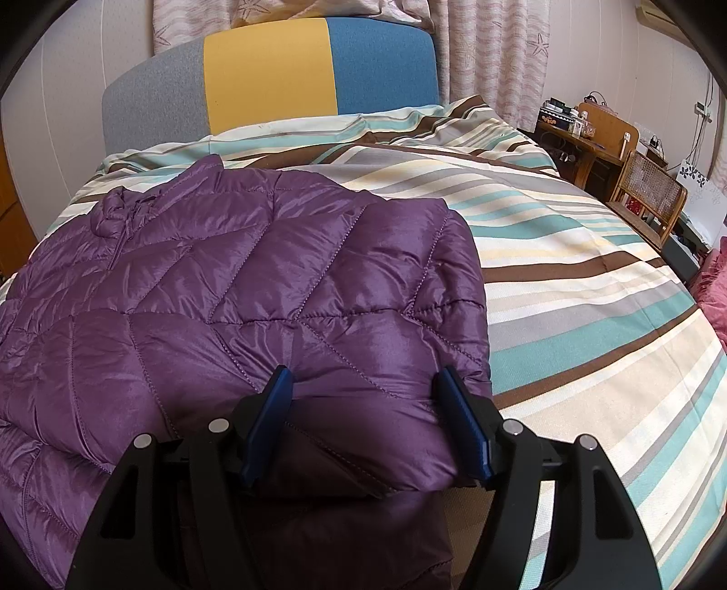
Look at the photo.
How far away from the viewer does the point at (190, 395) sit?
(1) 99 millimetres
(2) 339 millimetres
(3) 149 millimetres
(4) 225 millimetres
1
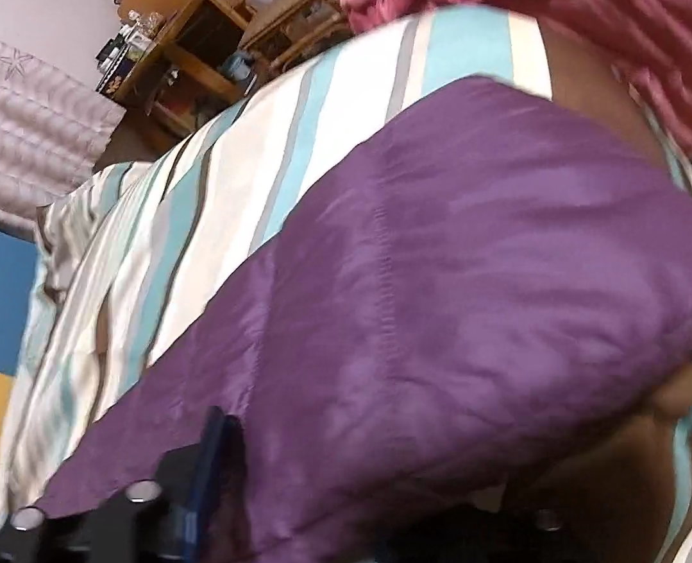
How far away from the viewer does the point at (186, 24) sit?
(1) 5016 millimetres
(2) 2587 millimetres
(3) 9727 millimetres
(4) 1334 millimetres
4
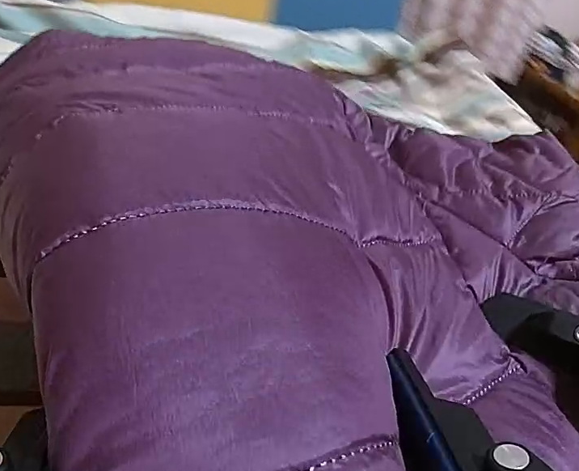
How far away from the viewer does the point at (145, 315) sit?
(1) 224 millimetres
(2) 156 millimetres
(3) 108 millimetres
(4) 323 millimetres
3
